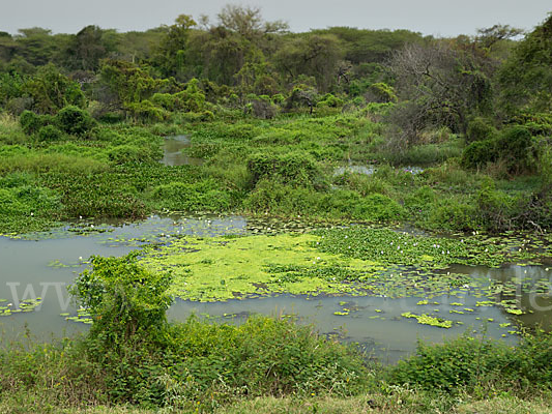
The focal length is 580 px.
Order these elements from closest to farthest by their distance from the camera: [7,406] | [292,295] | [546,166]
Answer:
[7,406], [292,295], [546,166]

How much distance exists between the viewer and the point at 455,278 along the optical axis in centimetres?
759

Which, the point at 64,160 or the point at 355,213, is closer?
the point at 355,213

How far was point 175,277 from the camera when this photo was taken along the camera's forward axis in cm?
761

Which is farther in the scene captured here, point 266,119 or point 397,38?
point 397,38

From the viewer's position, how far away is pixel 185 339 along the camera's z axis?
203 inches

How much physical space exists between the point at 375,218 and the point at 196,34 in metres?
36.4

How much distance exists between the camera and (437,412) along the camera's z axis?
395 cm

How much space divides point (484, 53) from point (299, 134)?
11.0 meters

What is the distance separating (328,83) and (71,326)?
36.5m

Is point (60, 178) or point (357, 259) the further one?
point (60, 178)

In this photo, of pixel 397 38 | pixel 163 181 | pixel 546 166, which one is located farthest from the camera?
pixel 397 38

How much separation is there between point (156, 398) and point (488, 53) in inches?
1070

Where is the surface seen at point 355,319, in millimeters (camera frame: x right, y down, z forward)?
(887, 1250, 6483)

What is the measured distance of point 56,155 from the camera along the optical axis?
52.9 ft

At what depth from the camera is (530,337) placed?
5115 mm

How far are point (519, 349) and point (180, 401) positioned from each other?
2866 mm

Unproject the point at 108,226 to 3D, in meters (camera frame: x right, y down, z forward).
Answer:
(-3.06, 0.35, 10.65)

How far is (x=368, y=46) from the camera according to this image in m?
55.7

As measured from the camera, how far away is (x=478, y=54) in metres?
25.8

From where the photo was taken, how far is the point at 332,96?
104ft

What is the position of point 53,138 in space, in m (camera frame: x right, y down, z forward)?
(-7.79, -2.41, 20.46)

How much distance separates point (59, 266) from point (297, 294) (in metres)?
3.53
